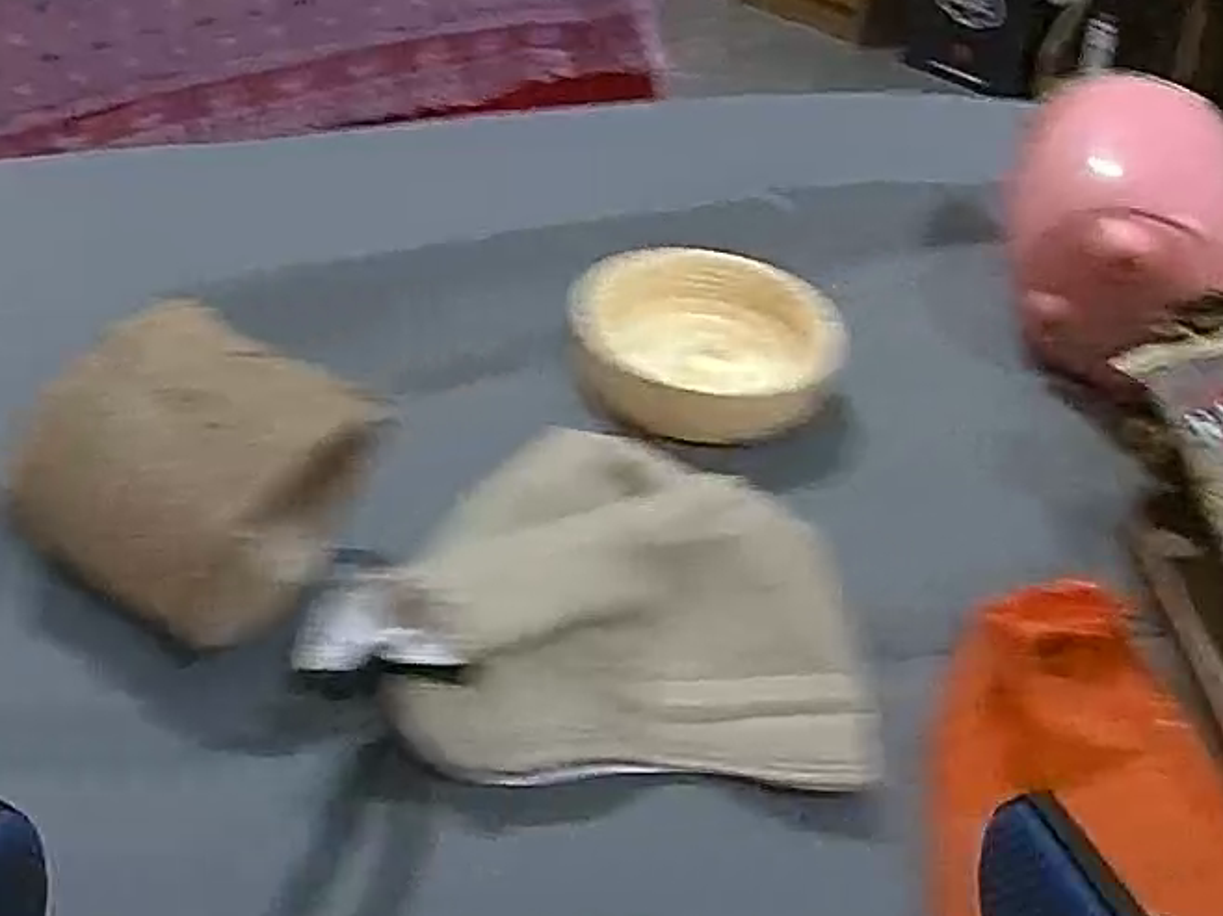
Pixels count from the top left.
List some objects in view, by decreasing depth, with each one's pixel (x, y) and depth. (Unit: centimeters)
1. cream bowl: [677, 344]; 27.8 cm
2. beige cloth: [614, 604]; 19.6 cm
3. beige cloth: [197, 476]; 19.6 cm

